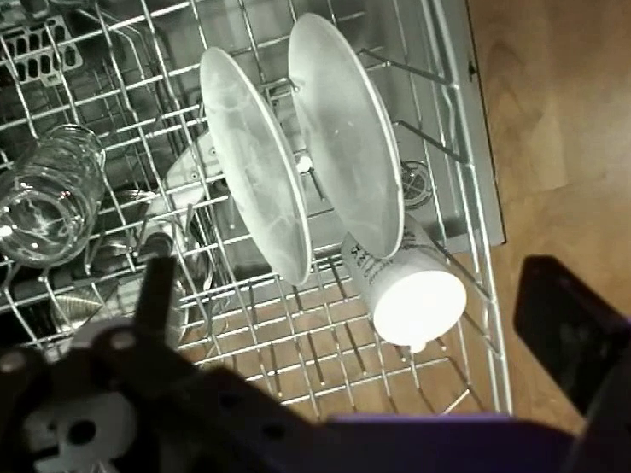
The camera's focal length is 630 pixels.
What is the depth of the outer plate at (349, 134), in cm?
47.1
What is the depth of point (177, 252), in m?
0.633
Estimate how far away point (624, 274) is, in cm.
132.3
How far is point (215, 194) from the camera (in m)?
0.625
